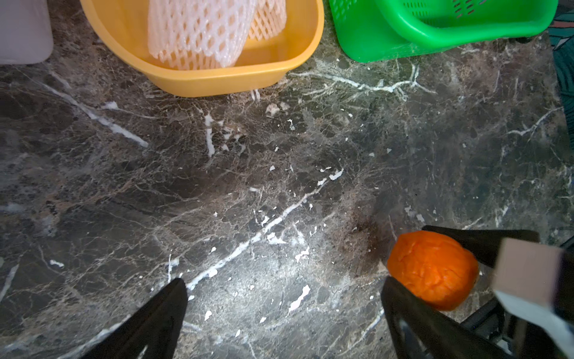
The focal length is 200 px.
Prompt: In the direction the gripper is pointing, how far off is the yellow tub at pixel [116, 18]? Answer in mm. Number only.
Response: 115

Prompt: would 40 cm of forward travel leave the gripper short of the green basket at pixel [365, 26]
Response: no

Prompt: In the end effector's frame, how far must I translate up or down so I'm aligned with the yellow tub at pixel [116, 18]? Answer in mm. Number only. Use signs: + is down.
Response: -117

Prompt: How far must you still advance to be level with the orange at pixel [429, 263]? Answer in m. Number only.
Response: 0.062

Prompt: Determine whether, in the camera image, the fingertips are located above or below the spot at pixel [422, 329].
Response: above

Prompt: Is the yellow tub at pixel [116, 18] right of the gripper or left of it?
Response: left

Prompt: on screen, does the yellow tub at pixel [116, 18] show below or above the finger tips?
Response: above

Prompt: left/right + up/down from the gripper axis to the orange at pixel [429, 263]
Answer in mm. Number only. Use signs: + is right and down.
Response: (+129, +57)

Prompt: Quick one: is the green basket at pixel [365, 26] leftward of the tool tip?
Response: no

